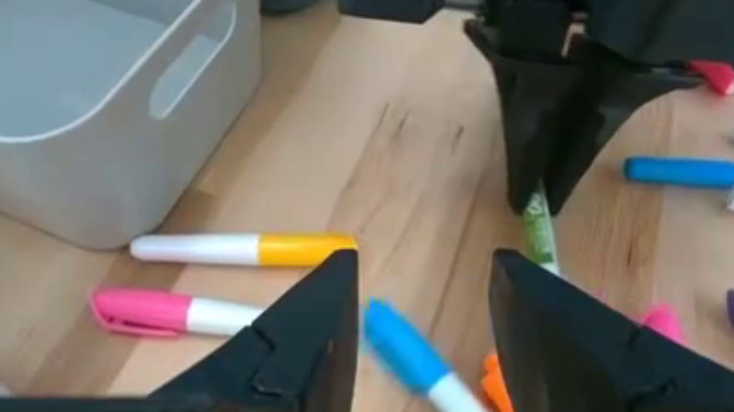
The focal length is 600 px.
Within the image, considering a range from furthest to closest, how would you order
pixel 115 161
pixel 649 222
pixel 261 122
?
pixel 261 122
pixel 649 222
pixel 115 161

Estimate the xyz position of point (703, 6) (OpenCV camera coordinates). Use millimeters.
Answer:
(84, -50, 144)

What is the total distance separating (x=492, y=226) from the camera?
254mm

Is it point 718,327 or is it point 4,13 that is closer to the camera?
point 718,327

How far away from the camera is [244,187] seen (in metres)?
0.263

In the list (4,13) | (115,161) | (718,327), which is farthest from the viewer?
(4,13)

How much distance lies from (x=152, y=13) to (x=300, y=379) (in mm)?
290

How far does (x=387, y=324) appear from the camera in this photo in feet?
0.717

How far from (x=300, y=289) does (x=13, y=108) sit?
25.7 centimetres

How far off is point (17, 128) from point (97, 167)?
0.111 m

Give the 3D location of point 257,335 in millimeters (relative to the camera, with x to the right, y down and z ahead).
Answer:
(-13, 15, 73)

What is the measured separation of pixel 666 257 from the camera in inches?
9.71

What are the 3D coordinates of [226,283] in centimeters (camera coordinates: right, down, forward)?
(-5.5, 3.0, 23.9)

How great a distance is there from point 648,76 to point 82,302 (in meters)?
0.222

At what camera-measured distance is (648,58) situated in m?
0.155

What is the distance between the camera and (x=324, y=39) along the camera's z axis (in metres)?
0.314

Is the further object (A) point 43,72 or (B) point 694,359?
(A) point 43,72

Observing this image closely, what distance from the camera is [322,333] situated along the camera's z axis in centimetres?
7.3

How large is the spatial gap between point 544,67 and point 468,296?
0.092 meters

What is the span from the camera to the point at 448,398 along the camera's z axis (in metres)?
0.206

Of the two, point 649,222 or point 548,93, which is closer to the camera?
point 548,93

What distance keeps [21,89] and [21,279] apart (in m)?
0.104

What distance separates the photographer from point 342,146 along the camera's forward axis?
0.276m
